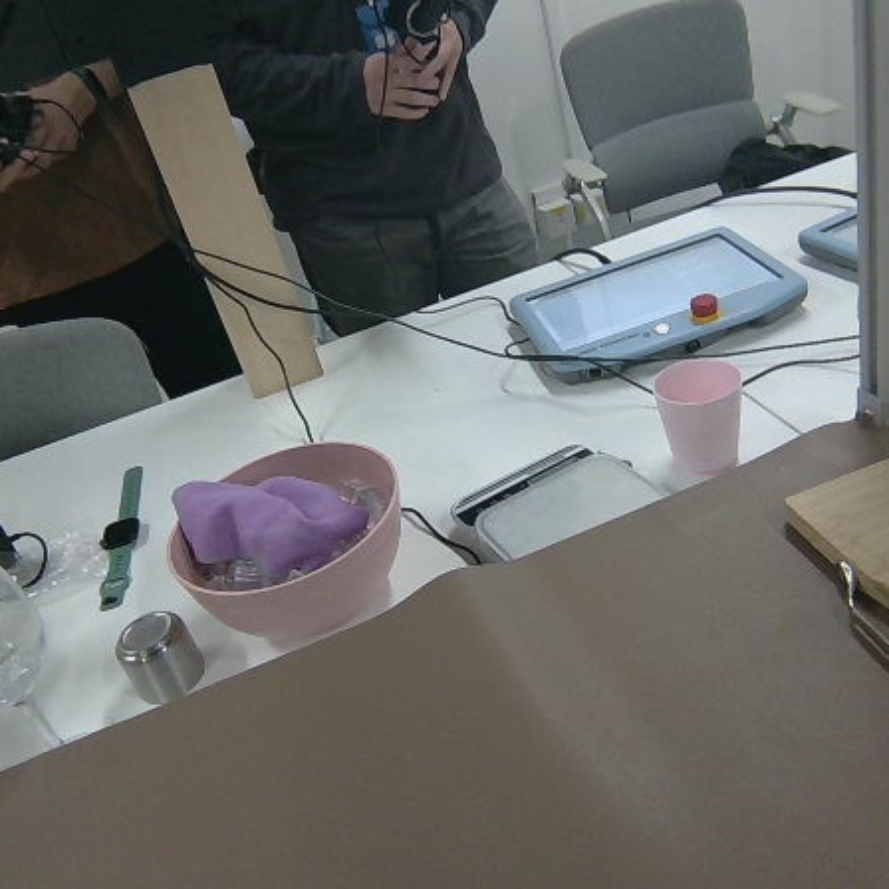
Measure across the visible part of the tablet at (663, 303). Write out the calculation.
Actual span ≈ 29.6 cm
Edge pixels: (535, 347), (781, 263)
Apparent span = √((781 − 535)² + (347 − 263)²) = 260 px
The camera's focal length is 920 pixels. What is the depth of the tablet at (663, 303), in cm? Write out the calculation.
Depth = focal length × actual span ÷ apparent span = 920 × 29.6 ÷ 260 = 104.7 cm
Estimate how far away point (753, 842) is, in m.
0.42
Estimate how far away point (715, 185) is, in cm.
230.6
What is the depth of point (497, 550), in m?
0.74
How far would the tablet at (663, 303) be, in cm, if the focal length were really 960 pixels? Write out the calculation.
Depth = focal length × actual span ÷ apparent span = 960 × 29.6 ÷ 260 = 109.3 cm
